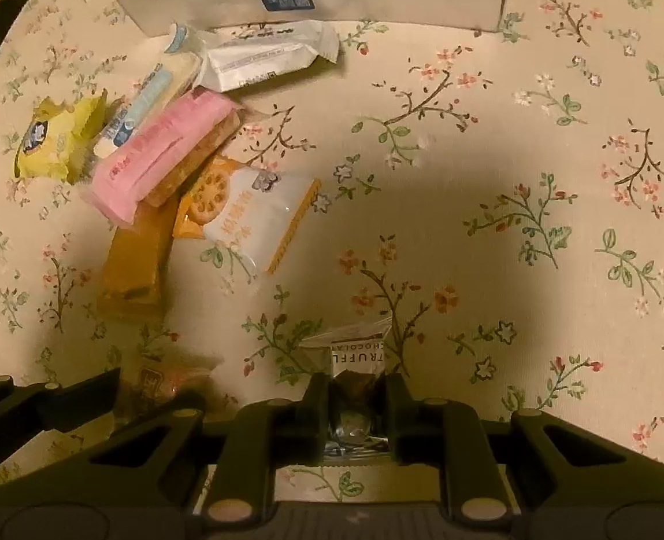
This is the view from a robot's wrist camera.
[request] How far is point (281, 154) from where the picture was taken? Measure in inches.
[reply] Its depth is about 9 in.
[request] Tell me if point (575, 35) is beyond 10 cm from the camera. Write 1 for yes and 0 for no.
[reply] 1
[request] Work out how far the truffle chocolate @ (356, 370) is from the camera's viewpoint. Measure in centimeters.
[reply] Close to 13 cm.
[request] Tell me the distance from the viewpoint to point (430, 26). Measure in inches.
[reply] Roughly 9 in from the viewpoint.
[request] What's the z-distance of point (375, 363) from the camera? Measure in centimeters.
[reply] 13 cm.
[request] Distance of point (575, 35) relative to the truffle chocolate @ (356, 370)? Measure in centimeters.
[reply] Approximately 24 cm.
